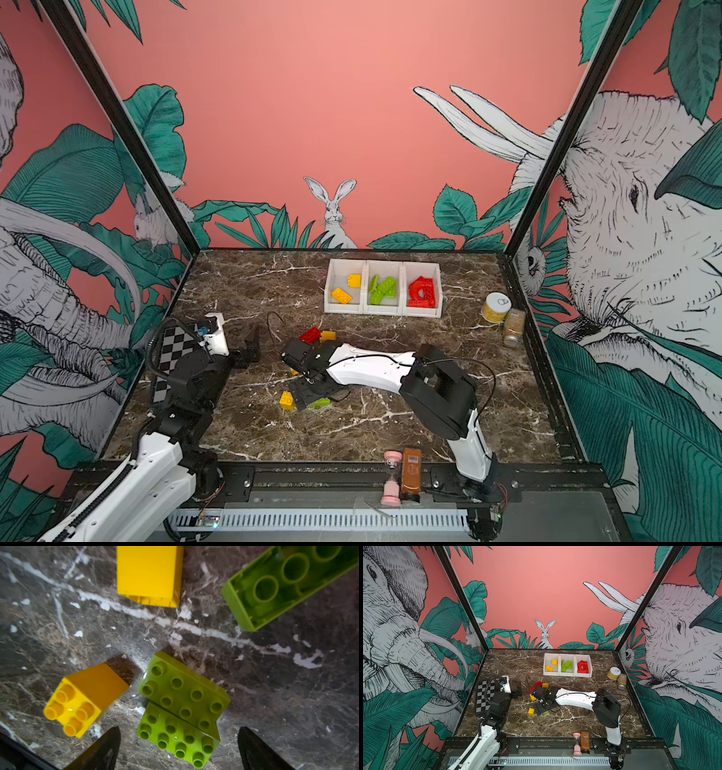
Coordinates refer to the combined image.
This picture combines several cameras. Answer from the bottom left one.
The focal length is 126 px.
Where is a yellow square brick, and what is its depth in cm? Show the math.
Location: (82, 699)
Edges: (63, 678), (101, 714)
Size in the image = sqrt((101 - 63)^2 + (714 - 678)^2) = 52 px
True size: about 3.2 cm
Depth = focal length * true size / size in the image = 126 * 3.2 / 52 = 7.8 cm
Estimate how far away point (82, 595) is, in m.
0.105
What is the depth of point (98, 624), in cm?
10.9
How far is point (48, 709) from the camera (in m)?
0.083
